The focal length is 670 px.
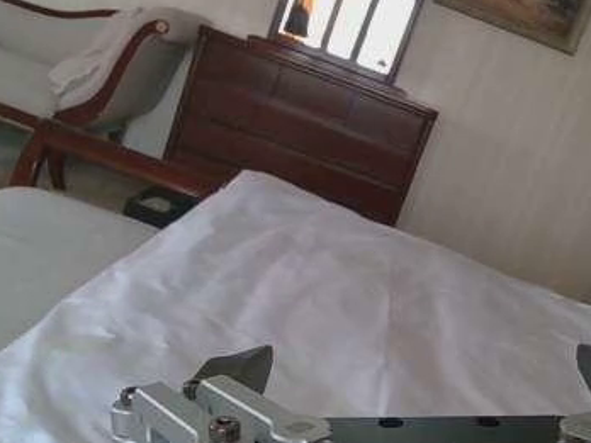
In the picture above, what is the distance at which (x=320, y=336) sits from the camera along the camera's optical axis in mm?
962

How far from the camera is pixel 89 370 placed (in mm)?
722

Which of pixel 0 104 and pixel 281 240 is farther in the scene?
pixel 0 104

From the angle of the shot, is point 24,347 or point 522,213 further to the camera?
point 522,213

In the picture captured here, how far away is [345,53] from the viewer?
11.534ft

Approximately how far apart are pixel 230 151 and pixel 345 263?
6.781 ft

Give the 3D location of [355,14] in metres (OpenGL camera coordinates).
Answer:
(0.317, 1.083, -3.466)

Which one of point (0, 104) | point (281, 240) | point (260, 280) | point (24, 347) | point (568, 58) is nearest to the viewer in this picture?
point (24, 347)

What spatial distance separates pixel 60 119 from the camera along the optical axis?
3027mm

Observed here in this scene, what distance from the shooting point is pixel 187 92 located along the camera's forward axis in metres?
3.23

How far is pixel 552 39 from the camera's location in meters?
3.40

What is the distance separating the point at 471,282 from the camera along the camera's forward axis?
1.47 metres

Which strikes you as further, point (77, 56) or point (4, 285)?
point (77, 56)

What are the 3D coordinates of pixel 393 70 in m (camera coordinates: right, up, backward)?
(0.517, 0.799, -3.491)

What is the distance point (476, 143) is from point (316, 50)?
3.271 ft

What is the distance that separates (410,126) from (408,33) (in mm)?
620

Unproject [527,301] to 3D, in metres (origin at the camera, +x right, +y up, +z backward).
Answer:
(0.533, -0.185, -1.489)

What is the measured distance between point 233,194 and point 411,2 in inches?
90.46

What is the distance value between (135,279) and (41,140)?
883 millimetres

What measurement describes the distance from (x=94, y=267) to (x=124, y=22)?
6.780 ft

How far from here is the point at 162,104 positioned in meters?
3.50

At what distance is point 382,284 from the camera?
1.24 meters

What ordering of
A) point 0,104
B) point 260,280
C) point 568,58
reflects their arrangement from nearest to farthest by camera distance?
point 260,280, point 0,104, point 568,58
